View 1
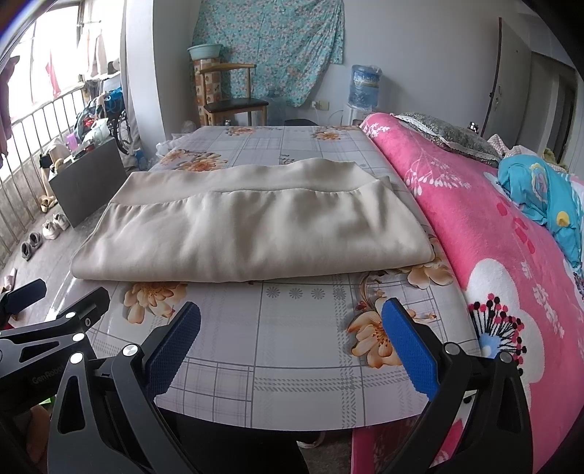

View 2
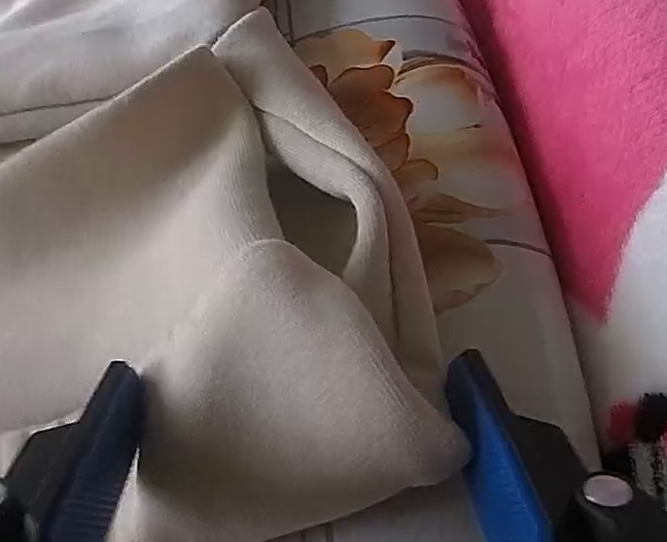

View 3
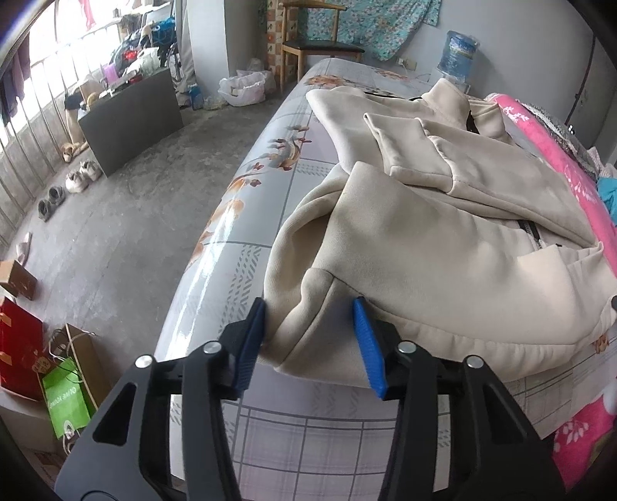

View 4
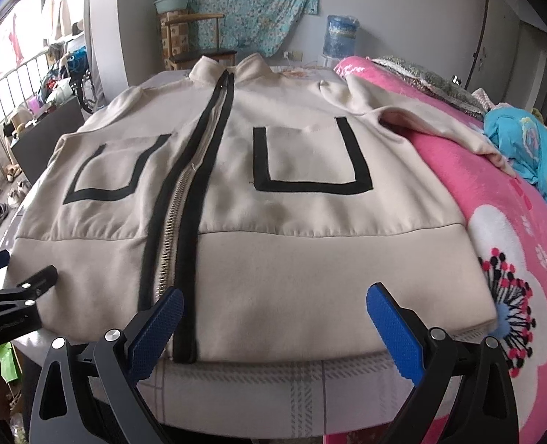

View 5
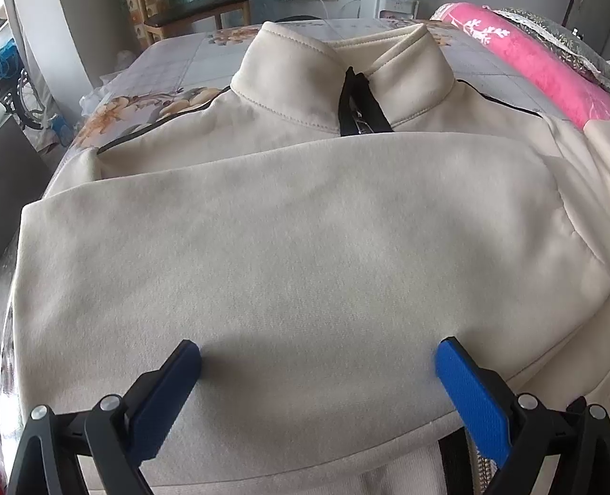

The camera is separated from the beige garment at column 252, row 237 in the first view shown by 0.25 meters.
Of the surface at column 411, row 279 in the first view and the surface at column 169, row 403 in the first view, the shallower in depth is the surface at column 169, row 403 in the first view.
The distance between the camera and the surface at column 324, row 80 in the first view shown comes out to 1.63 meters.
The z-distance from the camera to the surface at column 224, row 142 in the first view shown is 0.58 meters.
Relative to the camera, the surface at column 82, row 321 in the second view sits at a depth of 0.15 meters.
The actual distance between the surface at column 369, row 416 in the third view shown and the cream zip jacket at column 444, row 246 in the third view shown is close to 0.12 meters.
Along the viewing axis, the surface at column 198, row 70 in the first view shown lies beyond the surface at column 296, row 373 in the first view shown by 1.19 meters.
